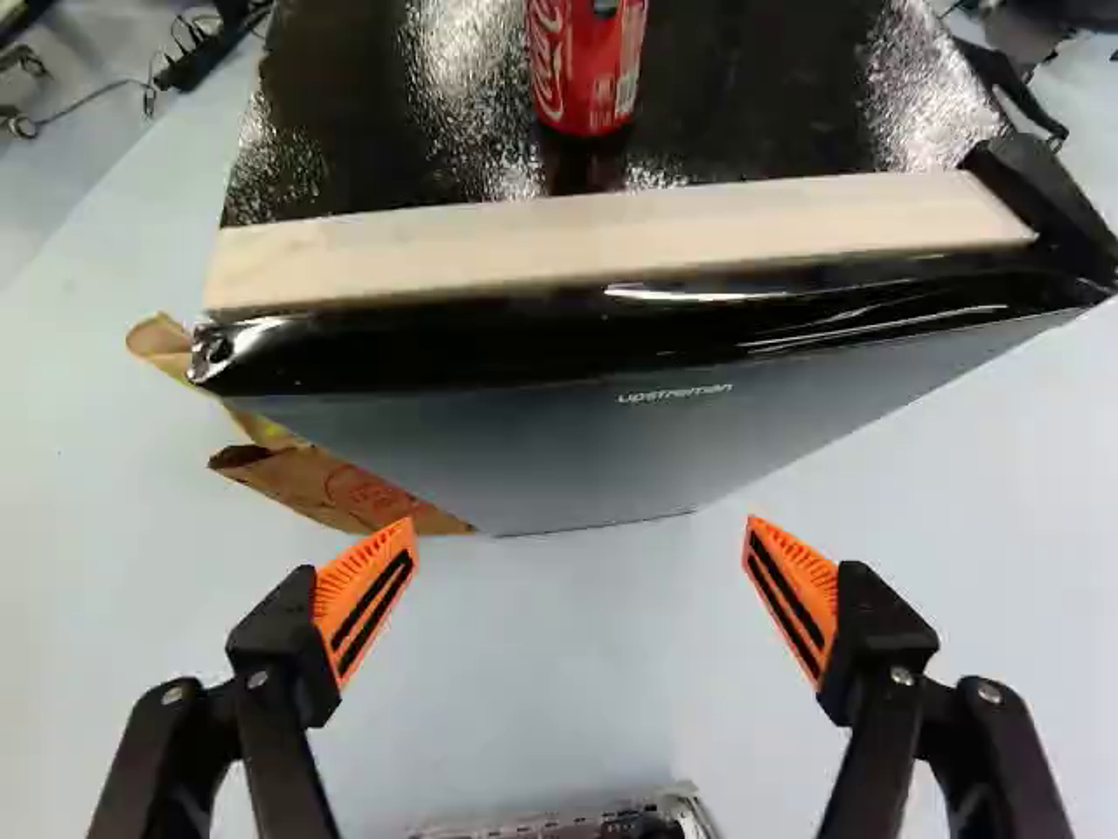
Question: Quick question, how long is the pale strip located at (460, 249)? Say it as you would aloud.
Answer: four hundred thirteen millimetres

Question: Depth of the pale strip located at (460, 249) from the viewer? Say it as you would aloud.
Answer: two hundred six millimetres

